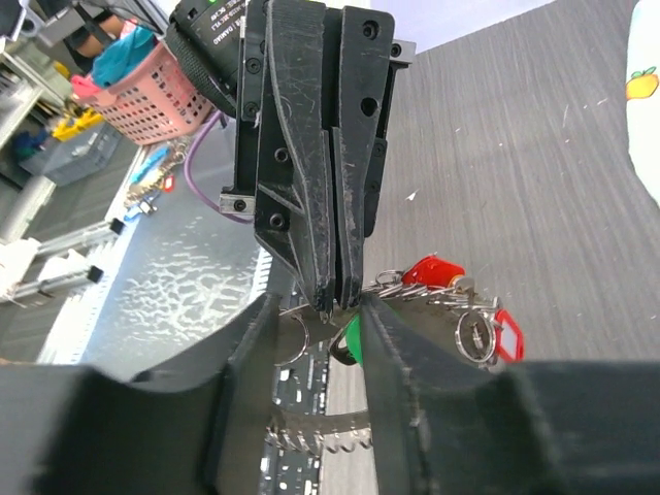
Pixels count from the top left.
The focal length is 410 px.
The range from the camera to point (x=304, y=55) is 0.155 m.
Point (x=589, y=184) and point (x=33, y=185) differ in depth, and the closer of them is point (x=589, y=184).
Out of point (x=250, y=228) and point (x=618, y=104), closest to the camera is point (x=618, y=104).
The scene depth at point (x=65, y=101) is 3.839 m.
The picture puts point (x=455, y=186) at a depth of 0.507 m.
